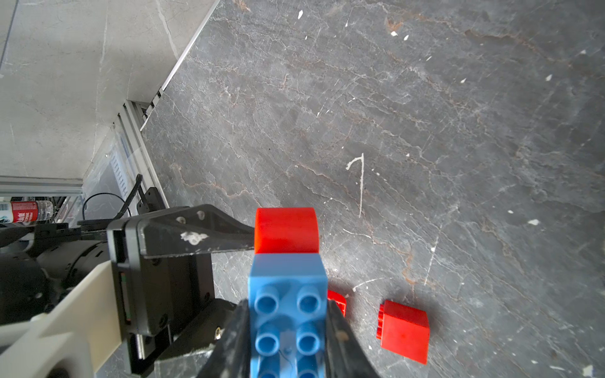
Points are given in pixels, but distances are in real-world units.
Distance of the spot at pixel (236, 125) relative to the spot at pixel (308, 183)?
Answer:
0.149 m
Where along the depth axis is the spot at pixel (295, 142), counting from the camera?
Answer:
0.284 m
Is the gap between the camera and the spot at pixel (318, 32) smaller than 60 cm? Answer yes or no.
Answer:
Yes
